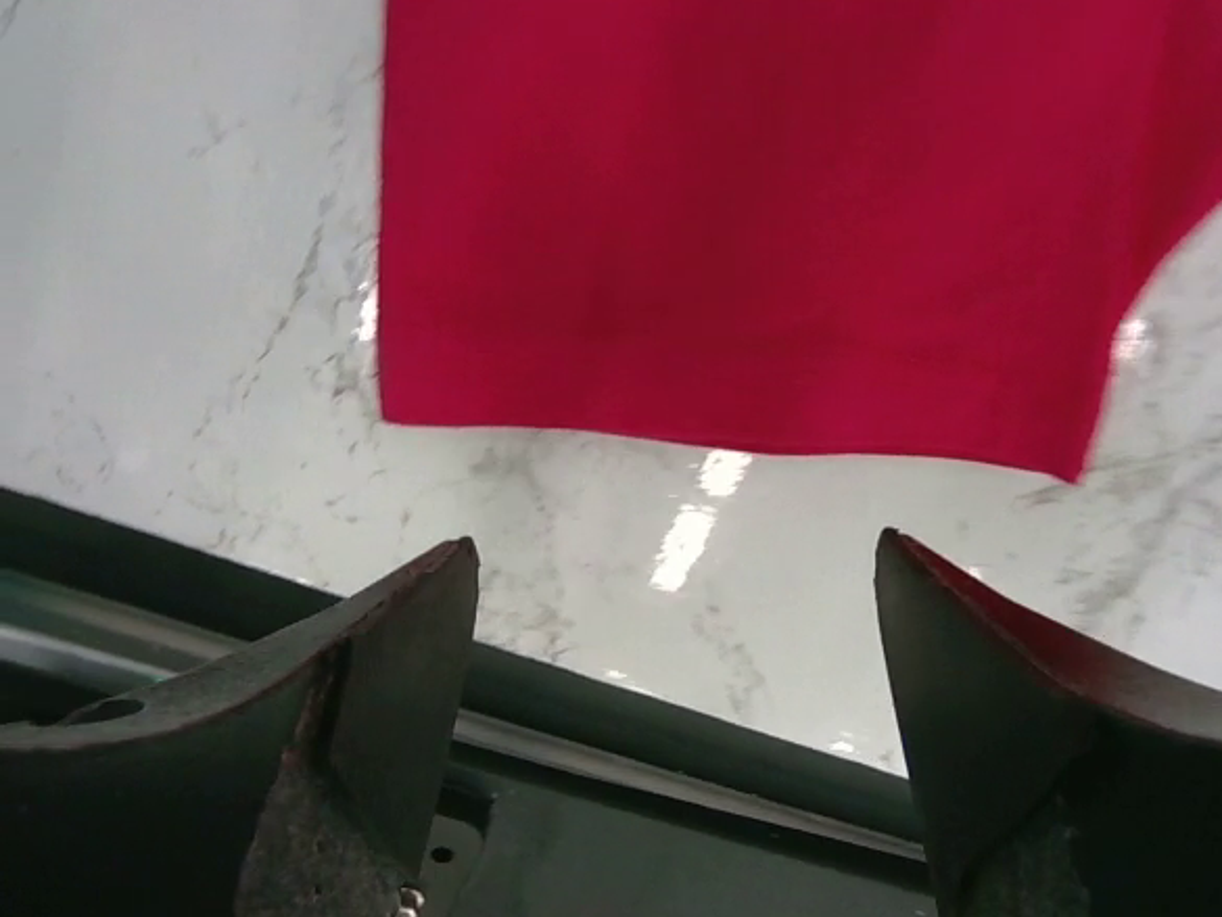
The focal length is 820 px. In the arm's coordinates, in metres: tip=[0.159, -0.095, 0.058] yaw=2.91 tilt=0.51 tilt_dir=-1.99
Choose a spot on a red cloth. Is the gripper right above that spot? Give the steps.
Red cloth: at (744, 201)
Where the gripper would land: (651, 457)
Offset right in the image: about 0.020 m
Offset up in the image: about 0.059 m
Image right, in the arm's axes = (cos(yaw), sin(yaw)) = (cos(2.91), sin(2.91)) = (-0.973, 0.230)
Image up, in the arm's axes = (-sin(yaw), cos(yaw)) = (-0.230, -0.973)
Move = offset right * image right + offset up * image up = 0.020 * (-0.973, 0.230) + 0.059 * (-0.230, -0.973) = (-0.033, -0.053) m
New position = tip + move = (0.159, -0.095) + (-0.033, -0.053) = (0.126, -0.148) m
Length of the move = sqrt((-0.033)^2 + (-0.053)^2) = 0.062 m
Lined up (within 0.02 m)? 0.062 >= 0.02, so no
